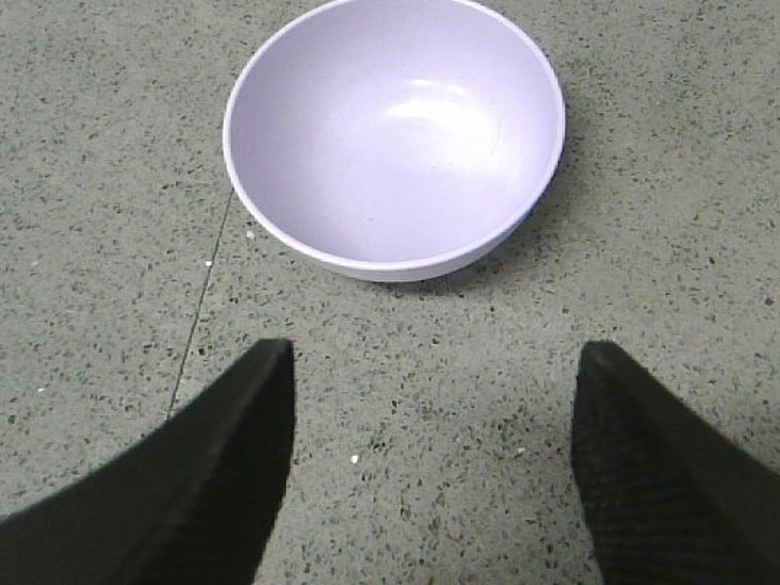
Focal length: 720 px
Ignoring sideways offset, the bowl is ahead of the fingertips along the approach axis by 0.229 m.
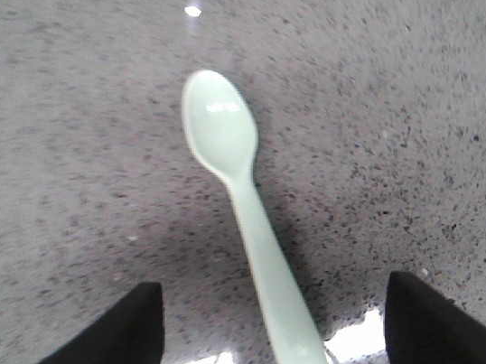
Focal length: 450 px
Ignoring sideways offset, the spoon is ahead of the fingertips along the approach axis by 0.094 m.
